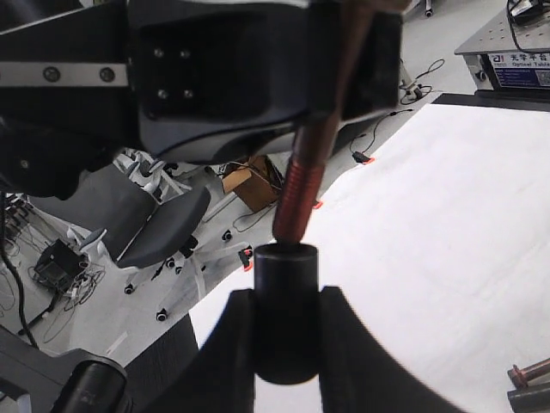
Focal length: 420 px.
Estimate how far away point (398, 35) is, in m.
0.097
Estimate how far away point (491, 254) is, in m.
0.459
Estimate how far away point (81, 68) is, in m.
0.127
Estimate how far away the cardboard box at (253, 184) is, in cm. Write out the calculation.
Real span ≈ 31.2 cm
Edges: (225, 193), (273, 179)
Span in the image = sqrt((273 - 225)^2 + (193 - 179)^2) = 50 px
Depth = focal length * real span / span in the image = 420 * 31.2 / 50 = 262.1 cm
